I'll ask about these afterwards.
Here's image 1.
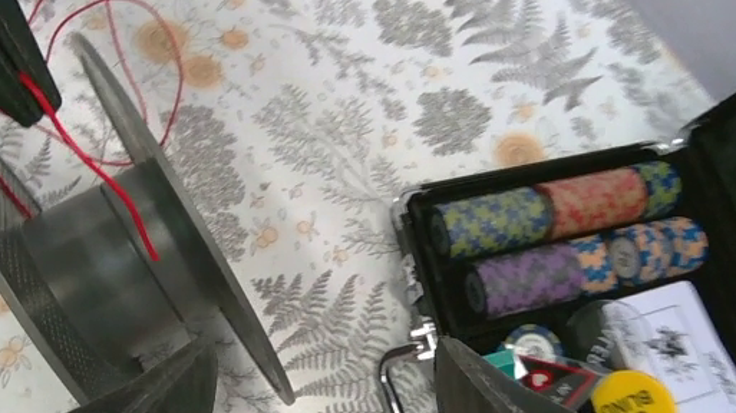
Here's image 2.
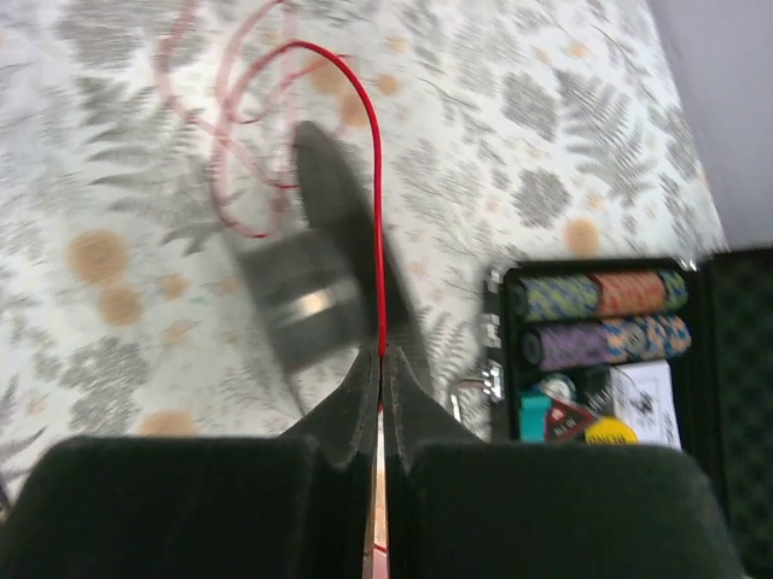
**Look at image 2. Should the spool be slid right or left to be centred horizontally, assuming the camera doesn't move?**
left

